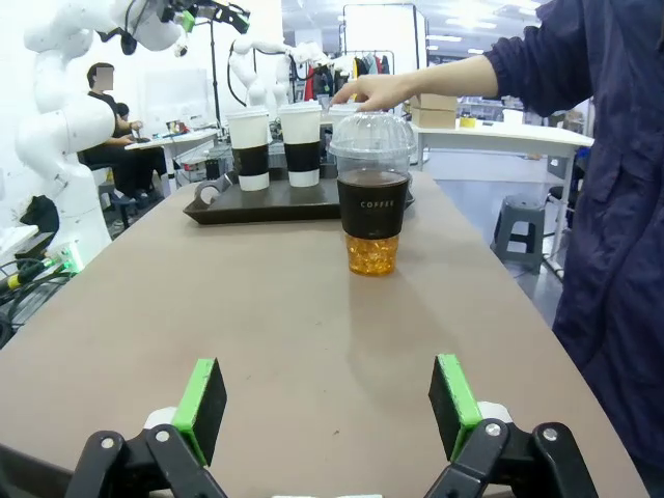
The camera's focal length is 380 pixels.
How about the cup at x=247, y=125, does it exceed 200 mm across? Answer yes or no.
no

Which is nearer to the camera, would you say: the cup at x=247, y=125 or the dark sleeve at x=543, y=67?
dark sleeve

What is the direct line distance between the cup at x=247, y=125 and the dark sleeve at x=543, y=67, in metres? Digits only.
0.53

